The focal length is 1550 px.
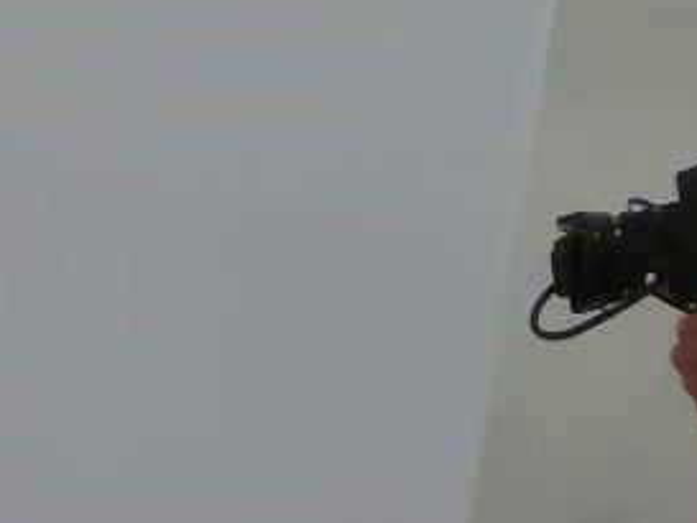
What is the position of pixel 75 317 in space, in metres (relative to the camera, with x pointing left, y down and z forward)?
(0.140, 0.029, 0.815)

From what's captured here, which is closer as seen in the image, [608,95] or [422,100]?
[422,100]

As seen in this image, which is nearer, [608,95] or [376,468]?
[376,468]

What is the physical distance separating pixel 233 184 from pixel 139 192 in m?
0.05

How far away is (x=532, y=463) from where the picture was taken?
6.135ft

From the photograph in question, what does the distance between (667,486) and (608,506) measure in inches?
3.02

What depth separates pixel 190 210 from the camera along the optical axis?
32.61 inches

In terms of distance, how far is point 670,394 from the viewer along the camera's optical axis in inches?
74.45

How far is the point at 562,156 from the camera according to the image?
1.89m

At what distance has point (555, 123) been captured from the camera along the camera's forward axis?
1.90 meters

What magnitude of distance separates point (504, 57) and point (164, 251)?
0.21 m

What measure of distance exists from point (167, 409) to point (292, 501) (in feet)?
0.26

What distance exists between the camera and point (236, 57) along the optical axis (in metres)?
0.85

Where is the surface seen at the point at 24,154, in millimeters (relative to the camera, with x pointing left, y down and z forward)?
(168, -56, 833)

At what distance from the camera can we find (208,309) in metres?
0.82

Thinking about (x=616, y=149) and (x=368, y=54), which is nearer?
(x=368, y=54)

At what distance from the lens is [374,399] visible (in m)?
0.81

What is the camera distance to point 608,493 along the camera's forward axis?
1.86 m

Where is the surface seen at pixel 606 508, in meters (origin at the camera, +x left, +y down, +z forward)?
(-0.312, 0.301, 1.861)

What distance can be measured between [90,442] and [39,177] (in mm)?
142

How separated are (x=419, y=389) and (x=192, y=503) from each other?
130 mm
